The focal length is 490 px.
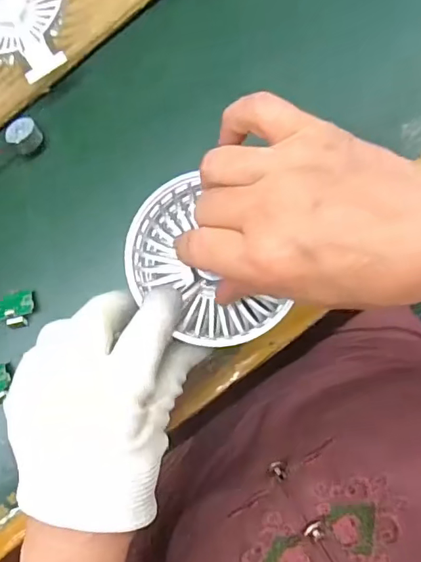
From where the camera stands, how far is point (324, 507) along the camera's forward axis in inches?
10.05

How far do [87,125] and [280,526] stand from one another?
0.304 m

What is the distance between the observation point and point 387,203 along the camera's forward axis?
0.628 ft

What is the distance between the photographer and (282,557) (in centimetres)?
24.3

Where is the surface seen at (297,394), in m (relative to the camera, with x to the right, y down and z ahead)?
(0.067, 0.088, 0.385)

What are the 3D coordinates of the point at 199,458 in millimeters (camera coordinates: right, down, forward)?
(-9, 143, 390)

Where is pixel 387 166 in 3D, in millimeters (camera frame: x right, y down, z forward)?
(67, -43, 198)

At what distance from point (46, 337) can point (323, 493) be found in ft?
0.546

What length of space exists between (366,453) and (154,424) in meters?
0.121

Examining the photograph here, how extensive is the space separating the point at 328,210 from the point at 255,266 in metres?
0.034

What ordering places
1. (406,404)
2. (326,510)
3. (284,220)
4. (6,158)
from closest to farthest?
(284,220) < (326,510) < (406,404) < (6,158)

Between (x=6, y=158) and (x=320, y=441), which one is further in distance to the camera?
(x=6, y=158)

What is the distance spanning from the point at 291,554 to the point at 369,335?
25.5cm

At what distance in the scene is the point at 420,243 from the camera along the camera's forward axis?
0.624ft

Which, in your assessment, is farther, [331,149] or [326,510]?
[326,510]

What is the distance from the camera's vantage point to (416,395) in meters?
0.307

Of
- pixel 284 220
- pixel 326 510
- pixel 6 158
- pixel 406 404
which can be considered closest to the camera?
pixel 284 220

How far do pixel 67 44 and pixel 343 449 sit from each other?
0.327m

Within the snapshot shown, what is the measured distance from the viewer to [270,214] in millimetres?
196

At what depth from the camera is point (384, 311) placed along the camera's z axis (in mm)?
511

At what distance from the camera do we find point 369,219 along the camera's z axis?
0.621 ft

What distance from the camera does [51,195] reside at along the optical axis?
367 millimetres

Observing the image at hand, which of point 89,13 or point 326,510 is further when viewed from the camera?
point 89,13
